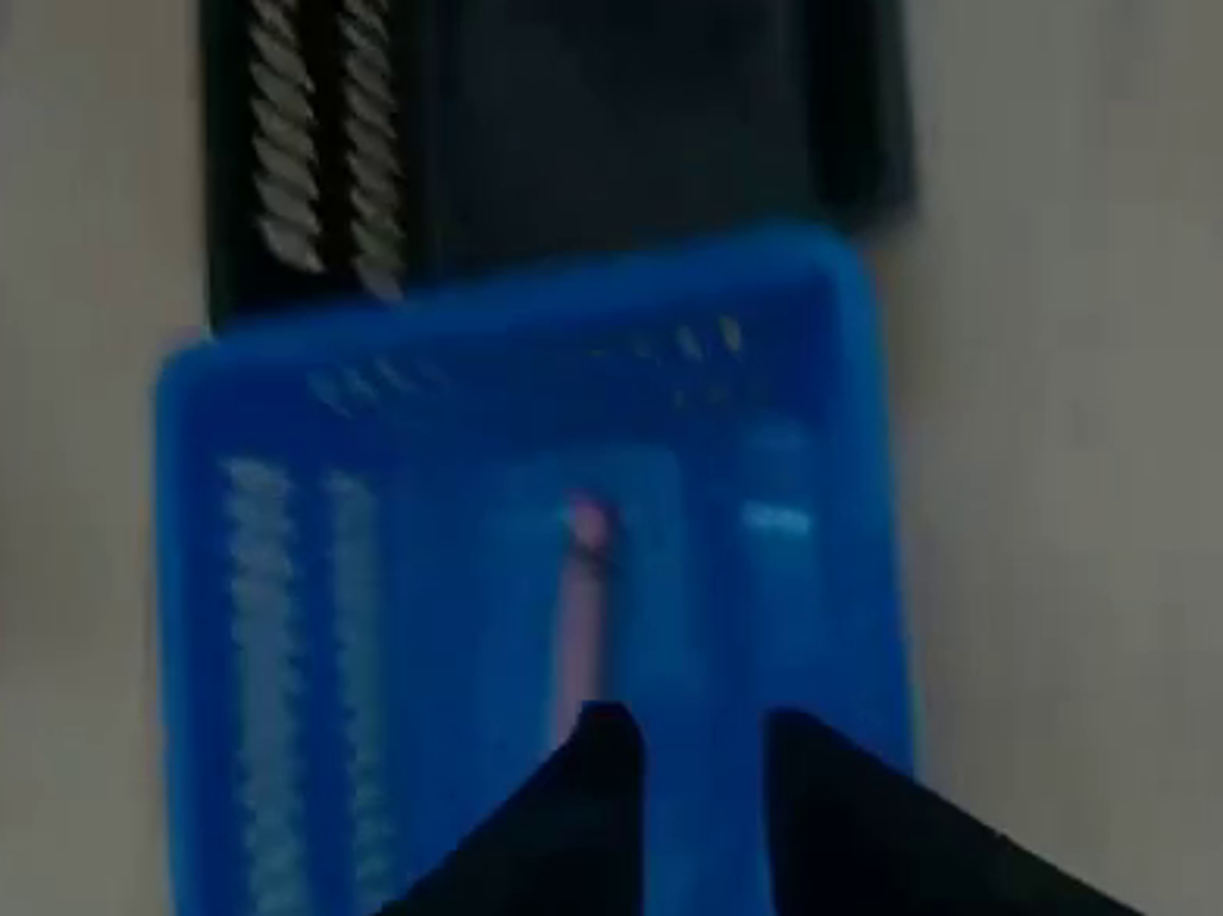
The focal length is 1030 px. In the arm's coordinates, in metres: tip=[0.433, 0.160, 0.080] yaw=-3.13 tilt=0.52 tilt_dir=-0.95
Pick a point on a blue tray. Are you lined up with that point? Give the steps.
Blue tray: pixel (658, 379)
Where the gripper would land: (816, 695)
Gap right in the image ≈ -0.024 m
Gap up in the image ≈ 0.055 m
Image right, in the arm's axes = (cos(yaw), sin(yaw)) = (cos(-3.13), sin(-3.13)) = (-1.000, -0.012)
Image up, in the arm's axes = (-sin(yaw), cos(yaw)) = (0.012, -1.000)
Move = gap right · image right + gap up · image up = -0.024 · (-1.000, -0.012) + 0.055 · (0.012, -1.000) = (0.025, -0.055) m
New position = tip + move = (0.433, 0.160) + (0.025, -0.055) = (0.458, 0.105) m
Distance to move = √(0.025² + (-0.055)²) = 0.060 m
Lined up (within 0.02 m)? 0.060 ≥ 0.02, so no
